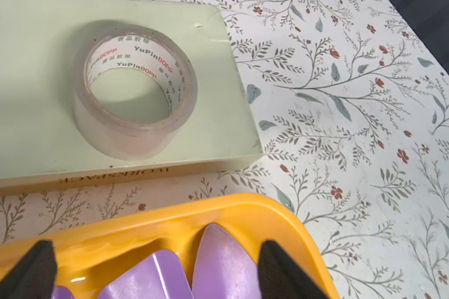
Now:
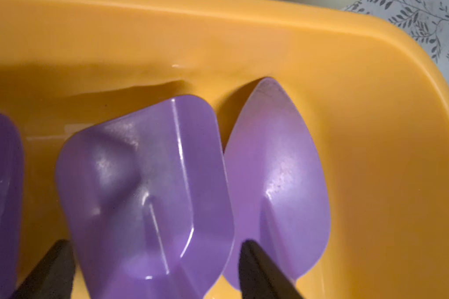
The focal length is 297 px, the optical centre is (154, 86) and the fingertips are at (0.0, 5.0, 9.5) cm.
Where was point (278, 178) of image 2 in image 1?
[235, 290]
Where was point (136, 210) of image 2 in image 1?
out of view
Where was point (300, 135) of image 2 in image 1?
[242, 256]
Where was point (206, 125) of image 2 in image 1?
[175, 267]
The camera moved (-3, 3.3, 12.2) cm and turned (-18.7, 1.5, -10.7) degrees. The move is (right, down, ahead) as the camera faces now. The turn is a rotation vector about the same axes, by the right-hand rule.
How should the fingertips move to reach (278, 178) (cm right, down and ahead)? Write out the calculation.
Match in image 1: (235, 290)
Lens distortion: small
Corrected for the turn = (235, 290) rotated by (18.7, -1.5, 10.7) degrees = (190, 178)
Disparity in x = 190 − 278 = -88 px
Pixels from centre = 190 − 154 = 36 px
Depth = (focal length × move right − pixels from centre × move ahead) ÷ disparity = (297 × (-3) − 36 × 12.2) ÷ (-88) = (-891 − 439.2) ÷ (-88) = -1330.2 ÷ (-88) = 15.1 cm
Right of the camera ≈ 6.3 cm
Down from the camera ≈ 4.4 cm
Offset = (right, down, depth) − fingertips = (6.3, 4.4, 15.1) − (0.0, 5.0, 9.5) = (6.3, -0.6, 5.6) cm
Is that point where the fingertips would close? no
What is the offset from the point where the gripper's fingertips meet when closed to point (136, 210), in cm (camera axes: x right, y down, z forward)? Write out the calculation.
Match in image 1: out of view, so can't triangulate
Depth ≈ 11.0 cm
Right of the camera ≈ -0.7 cm
Down from the camera ≈ 4.3 cm
Offset = (right, down, depth) − fingertips = (-0.7, 4.3, 11.0) − (0.0, 5.0, 9.5) = (-0.7, -0.7, 1.5) cm
Is that point where the fingertips would close? no
